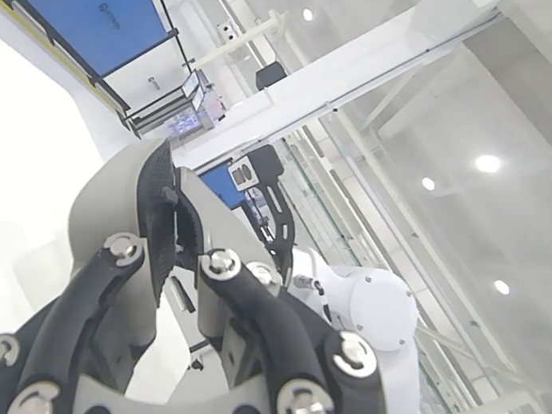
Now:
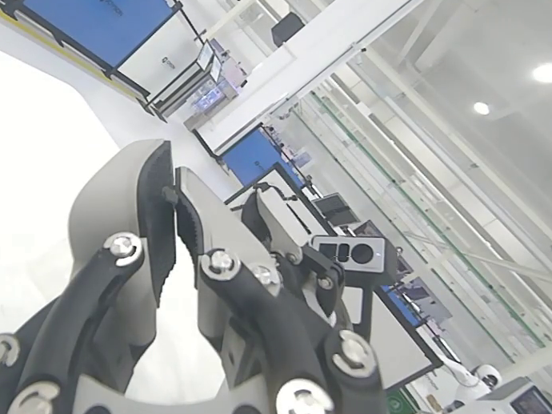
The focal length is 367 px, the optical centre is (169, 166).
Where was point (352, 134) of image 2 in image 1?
[312, 185]
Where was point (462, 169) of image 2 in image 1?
[403, 236]
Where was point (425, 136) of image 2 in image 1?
[375, 200]
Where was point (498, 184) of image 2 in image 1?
[432, 256]
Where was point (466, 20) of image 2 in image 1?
[426, 102]
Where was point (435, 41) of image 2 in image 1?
[397, 115]
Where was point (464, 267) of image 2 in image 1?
hidden
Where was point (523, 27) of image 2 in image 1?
[475, 119]
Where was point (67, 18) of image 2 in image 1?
[63, 20]
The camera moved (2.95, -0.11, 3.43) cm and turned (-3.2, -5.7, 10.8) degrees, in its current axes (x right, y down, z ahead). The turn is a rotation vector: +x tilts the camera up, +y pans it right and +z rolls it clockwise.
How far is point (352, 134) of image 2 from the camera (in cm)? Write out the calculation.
In image 1: (312, 185)
Lens distortion: small
With the camera's turn undone = (312, 185) rotated by (3.2, 5.7, -10.8) degrees = (355, 133)
Shift in x = 355 - 352 = 3 px, too small to triangulate
Depth by eye ≈ 484.9 cm
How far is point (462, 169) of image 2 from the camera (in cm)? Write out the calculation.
In image 1: (403, 236)
Lens distortion: small
With the camera's turn undone = (403, 236) rotated by (3.2, 5.7, -10.8) degrees = (464, 168)
Shift in x = 464 - 462 = 2 px, too small to triangulate
Depth by eye ≈ 428.9 cm
